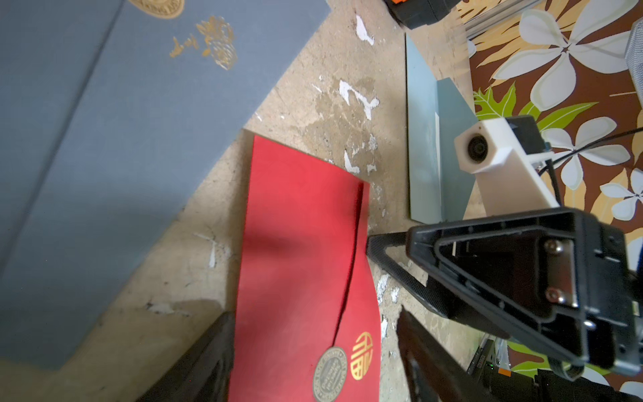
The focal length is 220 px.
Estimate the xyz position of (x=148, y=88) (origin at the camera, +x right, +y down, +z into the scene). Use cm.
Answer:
(-6.3, -3.7, 8.3)

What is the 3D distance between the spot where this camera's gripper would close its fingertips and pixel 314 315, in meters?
0.032

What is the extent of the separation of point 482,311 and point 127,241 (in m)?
0.154

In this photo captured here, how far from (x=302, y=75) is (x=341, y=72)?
45mm

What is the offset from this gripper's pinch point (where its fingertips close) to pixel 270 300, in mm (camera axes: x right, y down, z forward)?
(-24, -4, 13)

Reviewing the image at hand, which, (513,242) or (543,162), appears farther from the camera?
(543,162)

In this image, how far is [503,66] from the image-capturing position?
0.627 metres

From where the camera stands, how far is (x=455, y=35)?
20.36 inches

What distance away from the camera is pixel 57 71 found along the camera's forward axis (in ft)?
0.220

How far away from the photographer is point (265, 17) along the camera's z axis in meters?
0.125

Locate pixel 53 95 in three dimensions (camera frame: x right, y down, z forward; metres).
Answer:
(-0.078, -0.028, 0.066)

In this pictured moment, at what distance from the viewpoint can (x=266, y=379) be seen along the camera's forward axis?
4.01 inches

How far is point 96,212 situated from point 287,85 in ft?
0.348

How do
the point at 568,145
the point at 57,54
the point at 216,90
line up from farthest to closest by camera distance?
the point at 568,145
the point at 216,90
the point at 57,54

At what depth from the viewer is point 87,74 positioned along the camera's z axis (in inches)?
2.82

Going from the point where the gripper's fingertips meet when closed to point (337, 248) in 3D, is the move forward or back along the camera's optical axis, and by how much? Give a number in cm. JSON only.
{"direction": "forward", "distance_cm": 5.0}

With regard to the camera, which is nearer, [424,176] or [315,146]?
[315,146]

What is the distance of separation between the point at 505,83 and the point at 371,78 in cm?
65.4

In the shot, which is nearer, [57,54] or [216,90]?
[57,54]

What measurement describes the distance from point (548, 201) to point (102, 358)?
0.752 ft

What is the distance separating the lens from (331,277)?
0.139m

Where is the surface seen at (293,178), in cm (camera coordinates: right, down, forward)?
(-1.4, -1.0, 12.5)

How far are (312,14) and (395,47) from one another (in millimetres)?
142

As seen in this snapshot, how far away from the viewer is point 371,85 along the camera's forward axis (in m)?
0.208

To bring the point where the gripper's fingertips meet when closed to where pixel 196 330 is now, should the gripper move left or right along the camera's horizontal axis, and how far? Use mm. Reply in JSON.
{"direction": "left", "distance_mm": 48}

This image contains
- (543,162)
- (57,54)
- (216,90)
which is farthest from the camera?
(543,162)

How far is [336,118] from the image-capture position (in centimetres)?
16.5
